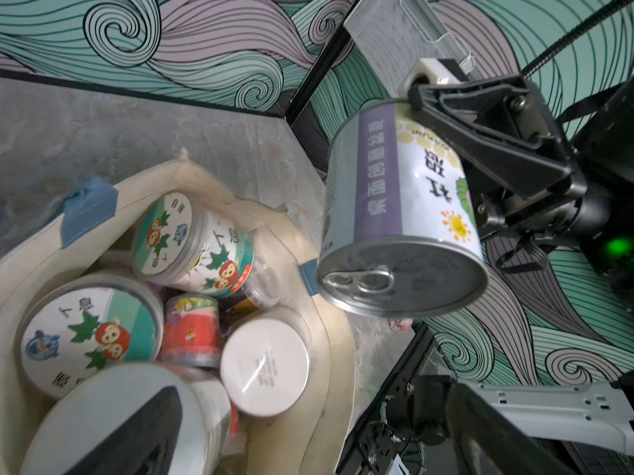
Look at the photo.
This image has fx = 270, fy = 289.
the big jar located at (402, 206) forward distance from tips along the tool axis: 3.9 centimeters
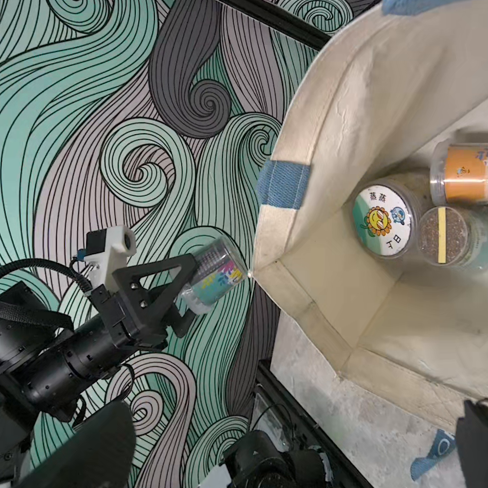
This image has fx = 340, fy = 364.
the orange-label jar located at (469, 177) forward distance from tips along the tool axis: 25.0 centimeters
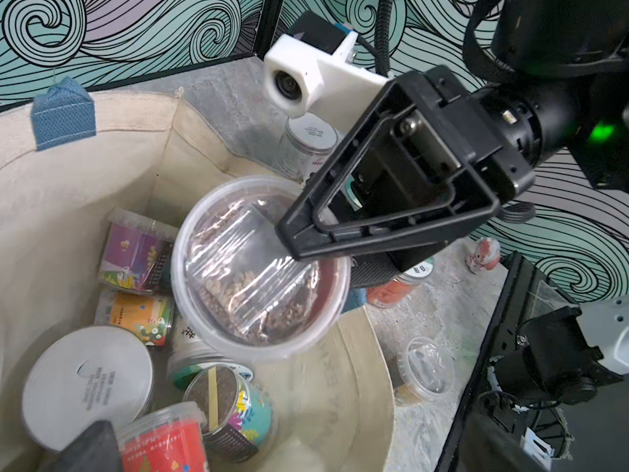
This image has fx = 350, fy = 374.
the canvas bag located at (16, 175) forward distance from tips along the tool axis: 14.9 centimeters
